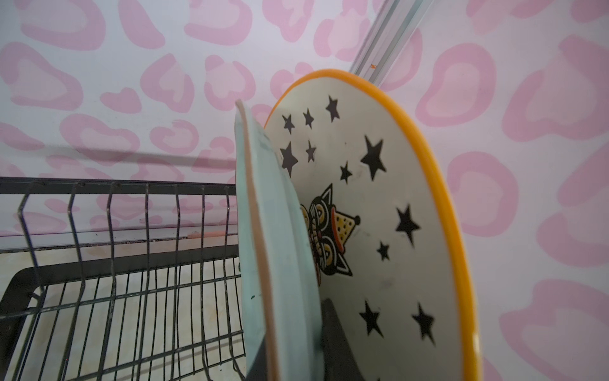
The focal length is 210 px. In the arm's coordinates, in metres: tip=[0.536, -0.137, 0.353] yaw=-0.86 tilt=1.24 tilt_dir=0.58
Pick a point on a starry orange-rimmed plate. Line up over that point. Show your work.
Starry orange-rimmed plate: at (395, 197)
Where the gripper would land: (300, 313)
Offset right in the picture ~ 0.018 m
Offset up in the picture ~ 0.028 m
Picture right, in the arm's axes = (cos(yaw), sin(yaw)) = (cos(-0.86), sin(-0.86)) = (0.652, -0.758)
Picture up, in the arm's axes = (-sin(yaw), cos(yaw)) = (0.758, 0.652)
Move = offset right * picture right + offset up * picture up = 0.018 * (0.652, -0.758) + 0.028 * (0.758, 0.652) = (0.033, 0.005) m
New position = tip + move = (0.536, -0.137) + (0.033, 0.005) = (0.569, -0.132) m
Length of the move = sqrt(0.033**2 + 0.005**2) = 0.033 m
Lined up before moving (within 0.02 m)? 0.033 >= 0.02, so no
